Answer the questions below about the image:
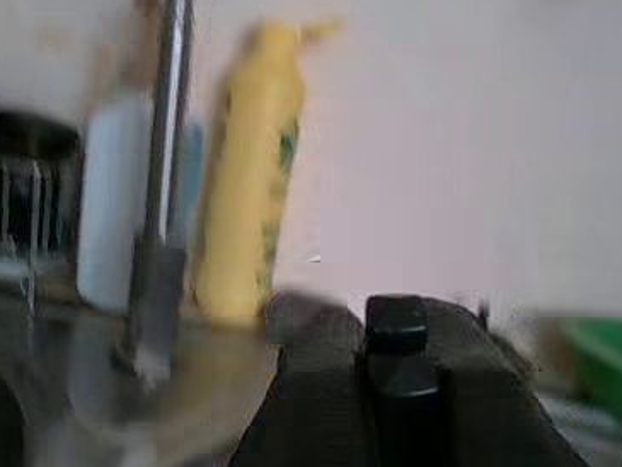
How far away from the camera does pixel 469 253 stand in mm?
477

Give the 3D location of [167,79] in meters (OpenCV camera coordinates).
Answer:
(-0.069, -0.074, 0.337)

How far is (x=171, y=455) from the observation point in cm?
29.8

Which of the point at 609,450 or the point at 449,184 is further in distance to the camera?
the point at 449,184

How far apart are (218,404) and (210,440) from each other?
3.5 centimetres

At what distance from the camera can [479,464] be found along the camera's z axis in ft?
0.196

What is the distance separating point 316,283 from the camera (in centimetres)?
47.8

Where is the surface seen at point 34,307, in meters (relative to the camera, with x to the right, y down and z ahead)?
(-0.164, 0.044, 0.409)

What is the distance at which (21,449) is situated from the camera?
0.290 meters

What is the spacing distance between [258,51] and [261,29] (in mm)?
15

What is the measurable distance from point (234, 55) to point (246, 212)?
0.103m

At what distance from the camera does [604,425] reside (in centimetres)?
40.0

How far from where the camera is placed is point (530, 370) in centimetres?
44.8

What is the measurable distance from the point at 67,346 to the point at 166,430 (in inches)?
3.73

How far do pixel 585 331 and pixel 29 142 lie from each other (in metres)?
0.382

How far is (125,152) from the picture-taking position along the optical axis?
0.402 m

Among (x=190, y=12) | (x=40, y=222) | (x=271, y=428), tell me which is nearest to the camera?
(x=271, y=428)

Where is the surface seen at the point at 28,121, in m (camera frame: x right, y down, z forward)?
(-0.171, -0.067, 0.423)

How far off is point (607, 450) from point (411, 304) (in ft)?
1.179

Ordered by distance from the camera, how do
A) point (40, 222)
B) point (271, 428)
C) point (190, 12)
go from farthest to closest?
point (40, 222)
point (190, 12)
point (271, 428)

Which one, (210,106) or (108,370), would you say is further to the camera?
(210,106)

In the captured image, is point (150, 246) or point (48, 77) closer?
point (150, 246)

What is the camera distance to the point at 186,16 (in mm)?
334
